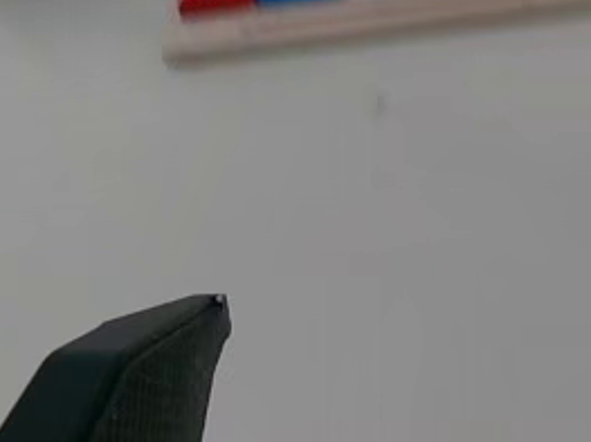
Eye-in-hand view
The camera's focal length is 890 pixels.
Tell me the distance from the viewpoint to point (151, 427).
0.080 m, roughly.

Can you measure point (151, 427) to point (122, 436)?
My estimate is 0.007 m.

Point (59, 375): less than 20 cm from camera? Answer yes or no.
yes

